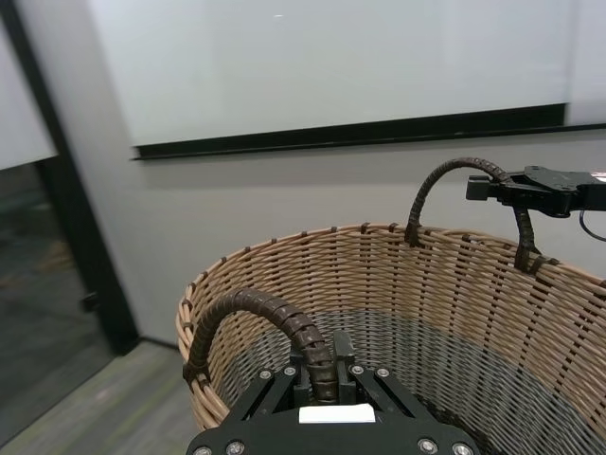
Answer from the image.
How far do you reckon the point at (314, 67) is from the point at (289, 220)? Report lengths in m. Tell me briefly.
They're about 0.47 meters apart.
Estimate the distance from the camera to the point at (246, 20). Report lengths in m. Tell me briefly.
Maybe 1.00 meters.
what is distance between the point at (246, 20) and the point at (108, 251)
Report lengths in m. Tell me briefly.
The distance is about 1.29 meters.
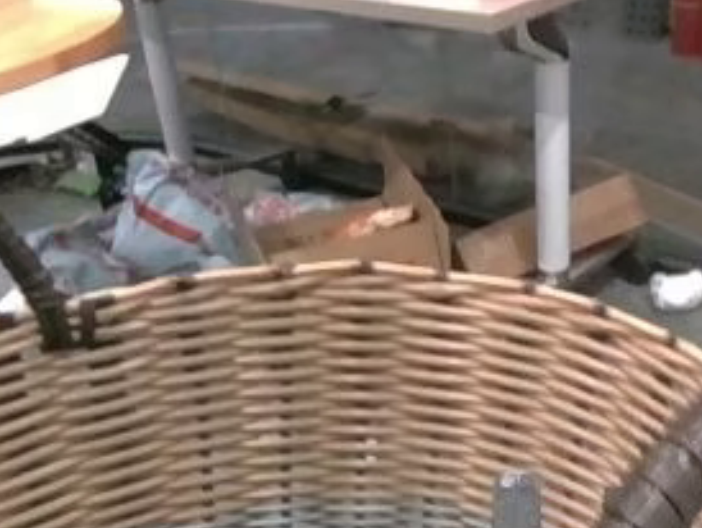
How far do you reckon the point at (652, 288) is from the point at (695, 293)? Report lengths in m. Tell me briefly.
They're about 0.09 meters apart.
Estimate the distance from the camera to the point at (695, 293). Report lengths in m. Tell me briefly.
Maybe 1.93 meters.
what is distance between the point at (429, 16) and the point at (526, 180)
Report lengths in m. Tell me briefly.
The distance is about 0.97 meters.
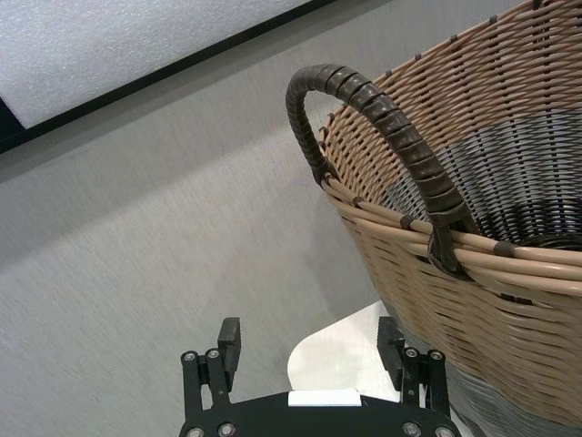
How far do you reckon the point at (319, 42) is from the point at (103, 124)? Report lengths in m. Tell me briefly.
They're about 0.29 meters apart.
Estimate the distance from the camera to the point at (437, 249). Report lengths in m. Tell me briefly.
Maybe 0.15 meters.
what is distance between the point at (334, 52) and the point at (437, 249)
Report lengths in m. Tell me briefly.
The distance is about 0.41 meters.
